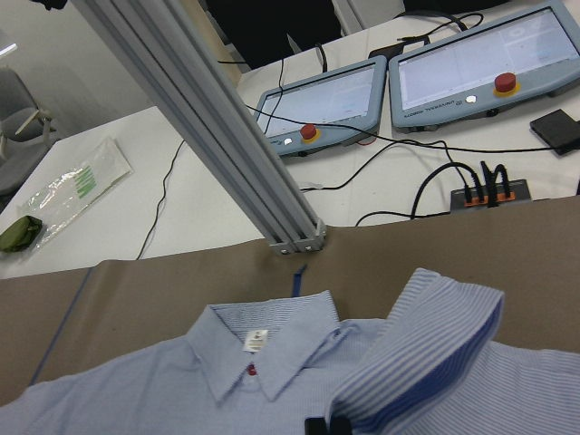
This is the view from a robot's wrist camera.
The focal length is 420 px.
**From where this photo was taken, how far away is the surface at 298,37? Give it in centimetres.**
The surface at 298,37 sits about 149.3 cm away.

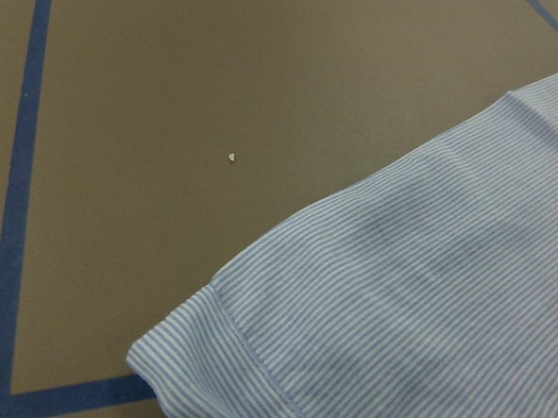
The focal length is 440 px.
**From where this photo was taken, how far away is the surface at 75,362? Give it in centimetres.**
The surface at 75,362 sits about 16.2 cm away.

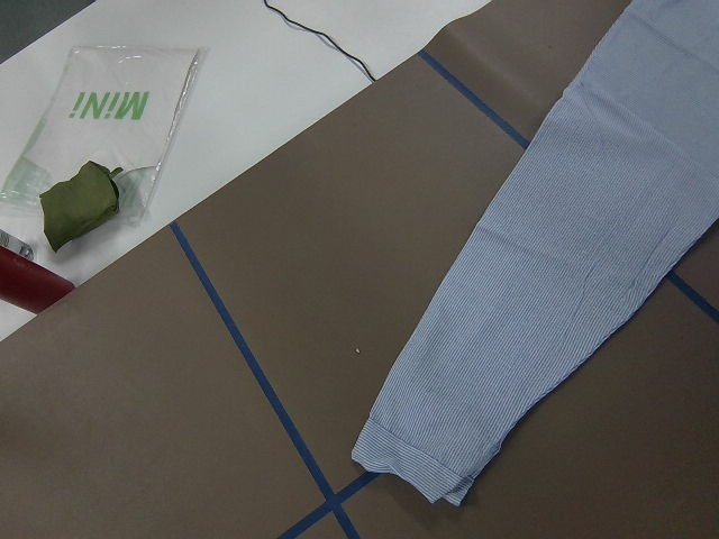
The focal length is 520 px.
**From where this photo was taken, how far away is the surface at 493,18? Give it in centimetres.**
The surface at 493,18 sits about 69.6 cm away.

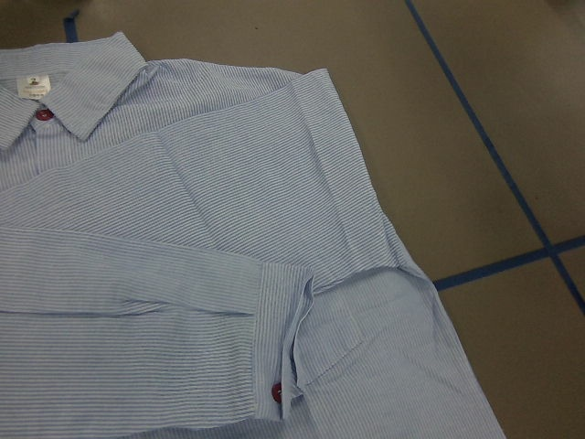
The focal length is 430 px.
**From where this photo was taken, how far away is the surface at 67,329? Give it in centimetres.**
The surface at 67,329 sits about 29.7 cm away.

